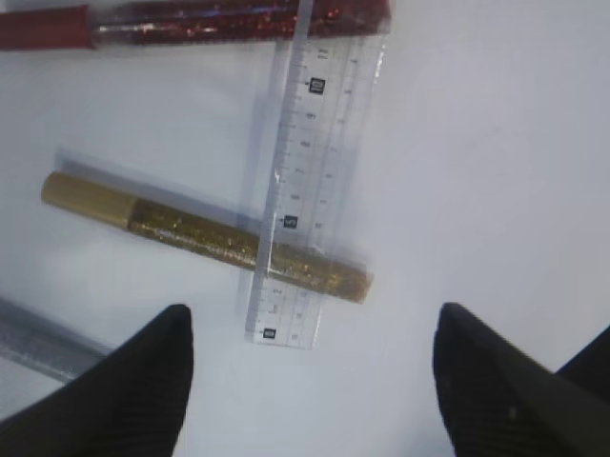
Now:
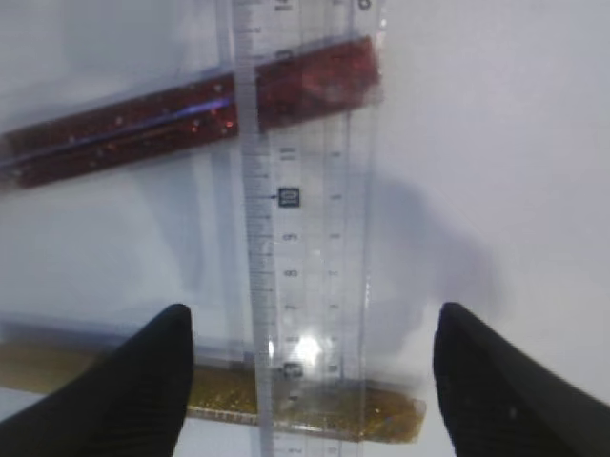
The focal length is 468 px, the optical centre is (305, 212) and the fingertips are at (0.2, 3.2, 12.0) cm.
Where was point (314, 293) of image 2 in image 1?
[318, 163]
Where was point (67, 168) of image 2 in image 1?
[171, 33]
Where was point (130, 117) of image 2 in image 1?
[224, 6]
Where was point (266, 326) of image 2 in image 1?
[279, 182]
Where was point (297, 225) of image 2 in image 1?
[318, 107]
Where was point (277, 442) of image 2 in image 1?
[266, 282]
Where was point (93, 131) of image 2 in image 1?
[196, 10]
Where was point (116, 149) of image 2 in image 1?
[209, 27]
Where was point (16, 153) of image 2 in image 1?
[137, 16]
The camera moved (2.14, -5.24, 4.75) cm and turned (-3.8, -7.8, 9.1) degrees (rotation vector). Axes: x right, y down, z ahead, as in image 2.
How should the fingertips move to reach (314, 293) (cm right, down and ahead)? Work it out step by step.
Match in image 1: (318, 163)
Lens distortion: small
With the camera's turn undone = (318, 163) rotated by (3.8, 7.8, -9.1) degrees = (372, 124)
Parallax in y = 124 - 293 = -169 px
Pixels from centre = 124 - 212 = -88 px
Depth = (focal length * move down - pixels from centre * move ahead) / parallax = (468 * (-5.24) - (-88) * 4.75) / (-169) = (-2452.32 - (-418)) / (-169) = -2034.32 / (-169) = 12.0 cm
Right of the camera = (x - centre x) * depth / focal length = (314 - 305) * 12.0 / 468 = 0.2 cm
Down from the camera = (y - centre y) * depth / focal length = (293 - 212) * 12.0 / 468 = 2.1 cm
Offset = (right, down, depth) - fingertips = (0.2, 2.1, 12.0) - (0.2, 3.2, 12.0) = (0.0, -1.1, 0.0) cm
Between the fingers? maybe
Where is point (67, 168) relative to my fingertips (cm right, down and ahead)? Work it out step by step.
Match in image 1: (171, 33)
Lens distortion: small
With the camera's turn undone = (171, 33) rotated by (3.8, 7.8, -9.1) degrees = (206, 22)
Parallax in y = 22 - 168 = -146 px
Pixels from centre = 22 - 212 = -190 px
Depth = (focal length * move down - pixels from centre * move ahead) / parallax = (468 * (-5.24) - (-190) * 4.75) / (-146) = (-2452.32 - (-902.5)) / (-146) = -1549.82 / (-146) = 10.6 cm
Right of the camera = (x - centre x) * depth / focal length = (67 - 305) * 10.6 / 468 = -5.4 cm
Down from the camera = (y - centre y) * depth / focal length = (168 - 212) * 10.6 / 468 = -1.0 cm
Offset = (right, down, depth) - fingertips = (-5.4, -1.0, 10.6) - (0.2, 3.2, 12.0) = (-5.6, -4.2, -1.4) cm
Between the fingers? no
